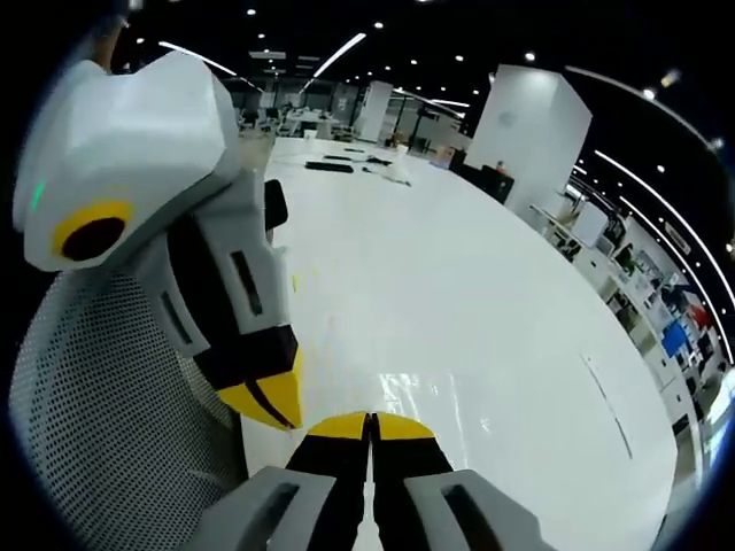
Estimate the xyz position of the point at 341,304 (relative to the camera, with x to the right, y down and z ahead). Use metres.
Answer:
(-0.033, 0.015, 0.296)

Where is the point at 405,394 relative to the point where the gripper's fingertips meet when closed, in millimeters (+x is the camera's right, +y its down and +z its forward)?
(26, 48, 100)

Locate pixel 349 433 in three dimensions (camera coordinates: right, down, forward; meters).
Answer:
(-0.007, 0.053, 0.081)

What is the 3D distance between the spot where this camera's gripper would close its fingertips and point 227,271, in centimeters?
10.2

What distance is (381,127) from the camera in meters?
4.497

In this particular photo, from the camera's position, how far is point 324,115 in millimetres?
3551

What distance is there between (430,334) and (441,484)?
25.7cm

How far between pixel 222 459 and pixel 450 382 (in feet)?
0.805

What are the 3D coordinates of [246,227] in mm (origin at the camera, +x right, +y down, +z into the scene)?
(-45, -24, 79)

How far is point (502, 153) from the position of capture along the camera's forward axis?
1997 millimetres

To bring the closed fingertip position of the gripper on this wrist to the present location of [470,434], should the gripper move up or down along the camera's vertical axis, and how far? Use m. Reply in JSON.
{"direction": "down", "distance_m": 0.093}

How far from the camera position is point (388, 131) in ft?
14.904

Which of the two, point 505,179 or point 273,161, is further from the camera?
point 505,179

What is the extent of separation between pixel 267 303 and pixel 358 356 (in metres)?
0.171

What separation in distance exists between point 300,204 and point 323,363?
1.193 feet

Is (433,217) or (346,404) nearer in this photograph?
(346,404)

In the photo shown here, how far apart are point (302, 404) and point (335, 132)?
16.399 feet

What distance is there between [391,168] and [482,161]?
2.142 meters

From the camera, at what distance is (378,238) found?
44.3 centimetres

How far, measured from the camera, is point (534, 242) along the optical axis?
2.579 ft

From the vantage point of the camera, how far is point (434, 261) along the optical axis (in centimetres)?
43.5

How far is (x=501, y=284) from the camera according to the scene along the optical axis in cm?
44.6

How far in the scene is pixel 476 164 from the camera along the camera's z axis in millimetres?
2313

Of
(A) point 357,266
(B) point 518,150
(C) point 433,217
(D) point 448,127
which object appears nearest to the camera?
(A) point 357,266

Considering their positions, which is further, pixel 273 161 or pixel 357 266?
pixel 273 161

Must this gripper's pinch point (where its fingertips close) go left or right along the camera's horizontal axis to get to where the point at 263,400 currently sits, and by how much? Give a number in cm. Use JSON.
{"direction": "left", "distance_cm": 6.6}

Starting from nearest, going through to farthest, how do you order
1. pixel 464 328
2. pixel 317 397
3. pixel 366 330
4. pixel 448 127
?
pixel 317 397
pixel 366 330
pixel 464 328
pixel 448 127
